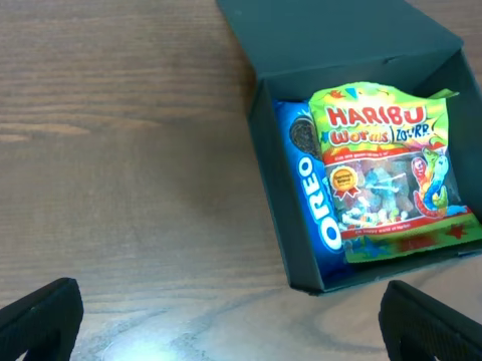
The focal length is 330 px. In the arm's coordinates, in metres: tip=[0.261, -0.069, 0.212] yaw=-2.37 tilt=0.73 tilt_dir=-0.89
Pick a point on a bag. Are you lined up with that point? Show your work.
Bag: at (392, 165)
Going straight down, the gripper lands at: (206, 278)
Error right in the image ≈ 0.177 m
Error up in the image ≈ 0.107 m
Image right, in the arm's axes = (cos(yaw), sin(yaw)) = (cos(-2.37), sin(-2.37)) = (-0.717, -0.697)
Image up, in the arm's axes = (-sin(yaw), cos(yaw)) = (0.697, -0.717)
Move = error right × image right + error up × image up = 0.177 × (-0.717, -0.697) + 0.107 × (0.697, -0.717) = (-0.052, -0.200) m
Target = tip + move = (0.261, -0.069) + (-0.052, -0.200) = (0.209, -0.269) m
Distance to move = √((-0.052)² + (-0.200)²) = 0.207 m
Lined up (within 0.02 m)? 0.207 ≥ 0.02, so no
